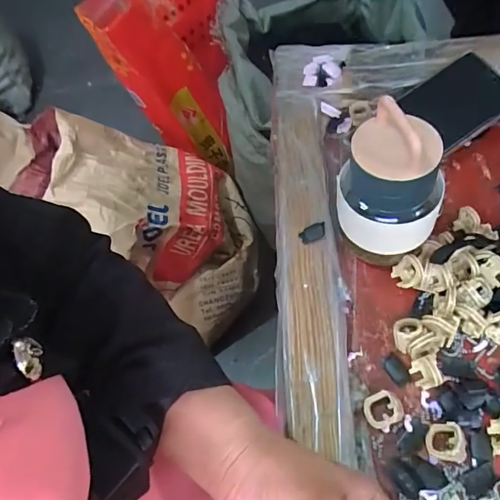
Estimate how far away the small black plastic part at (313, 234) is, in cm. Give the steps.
Endpoints: (298, 237), (325, 225)
Physical size ≈ 2.4 cm
Size in pixels = √((325 − 298)² + (237 − 225)²) = 30 px
Focal length ≈ 430 px
Distance from the camera = focal length × physical size / size in pixels = 430 × 2.4 / 30 = 34.4 cm
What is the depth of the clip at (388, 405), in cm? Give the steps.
Endpoints: (365, 398), (391, 428)
Physical size ≈ 2.7 cm
Size in pixels = √((391 − 365)² + (428 − 398)²) = 40 px
Distance from the camera = focal length × physical size / size in pixels = 430 × 2.7 / 40 = 29.0 cm
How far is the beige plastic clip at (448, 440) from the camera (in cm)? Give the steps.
Endpoints: (424, 442), (466, 442)
Physical size ≈ 2.7 cm
Size in pixels = 466 − 424 = 42 px
Distance from the camera = focal length × physical size / size in pixels = 430 × 2.7 / 42 = 27.6 cm
